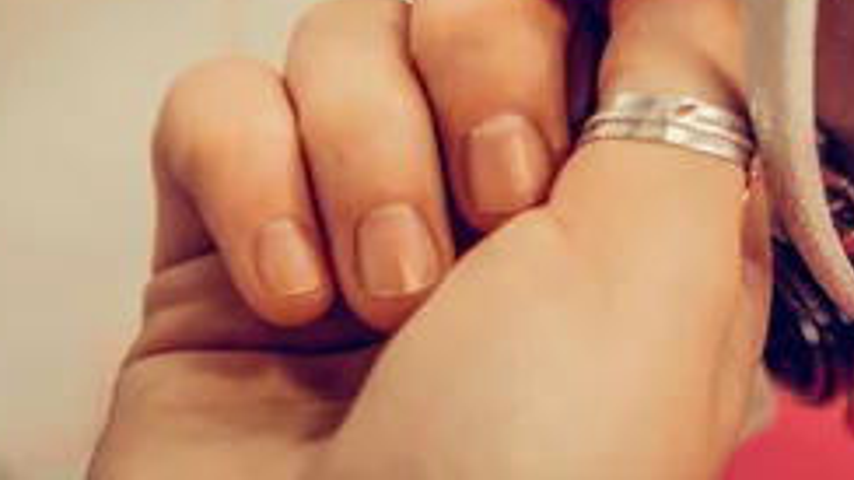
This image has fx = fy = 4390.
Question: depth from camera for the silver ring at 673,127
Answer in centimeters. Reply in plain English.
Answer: From the lens, the silver ring at 673,127 is about 52.1cm away.

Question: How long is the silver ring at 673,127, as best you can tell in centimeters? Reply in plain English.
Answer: The longest visible dimension of the silver ring at 673,127 is 1.9cm.

